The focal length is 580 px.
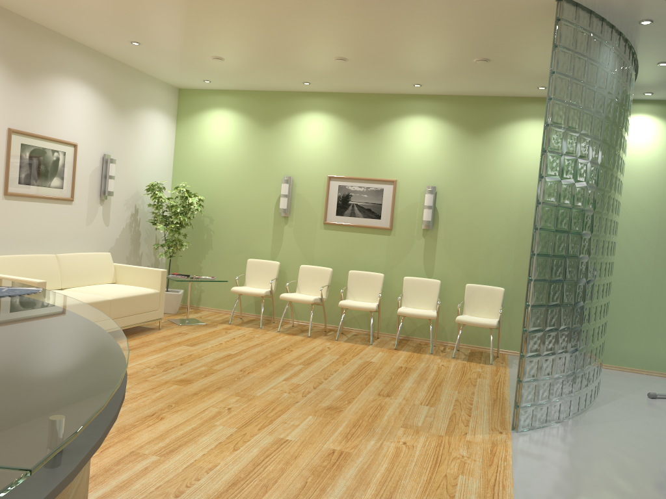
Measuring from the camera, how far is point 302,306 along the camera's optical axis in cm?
835

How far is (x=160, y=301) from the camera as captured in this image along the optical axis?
7086 mm

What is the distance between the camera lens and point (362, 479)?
3422mm

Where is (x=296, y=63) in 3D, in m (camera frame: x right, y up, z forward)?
(-0.43, 2.21, 6.86)

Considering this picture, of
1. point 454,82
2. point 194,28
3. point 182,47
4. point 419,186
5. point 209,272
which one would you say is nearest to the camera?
point 194,28

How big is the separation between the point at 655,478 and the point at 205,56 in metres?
6.12

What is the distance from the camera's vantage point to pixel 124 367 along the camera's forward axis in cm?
129

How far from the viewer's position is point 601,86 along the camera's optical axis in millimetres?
4798

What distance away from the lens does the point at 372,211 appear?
8.03 m

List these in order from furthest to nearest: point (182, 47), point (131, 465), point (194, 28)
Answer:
1. point (182, 47)
2. point (194, 28)
3. point (131, 465)

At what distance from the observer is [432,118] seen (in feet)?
25.5

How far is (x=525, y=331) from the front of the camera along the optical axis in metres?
4.51

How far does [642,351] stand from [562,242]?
343 centimetres

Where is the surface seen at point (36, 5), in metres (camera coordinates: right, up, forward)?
(-2.89, 2.38, 5.61)

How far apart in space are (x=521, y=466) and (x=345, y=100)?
5651 mm

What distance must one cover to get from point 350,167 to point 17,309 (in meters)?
6.55

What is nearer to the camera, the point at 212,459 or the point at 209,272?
the point at 212,459

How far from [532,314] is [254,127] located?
5.38m

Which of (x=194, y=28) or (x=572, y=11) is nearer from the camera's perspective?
(x=572, y=11)

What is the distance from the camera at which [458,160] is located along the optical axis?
7.69m

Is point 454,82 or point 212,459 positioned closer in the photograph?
point 212,459

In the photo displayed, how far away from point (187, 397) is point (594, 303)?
3.61 metres

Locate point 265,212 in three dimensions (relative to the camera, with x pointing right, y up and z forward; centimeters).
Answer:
(-99, 55, 849)
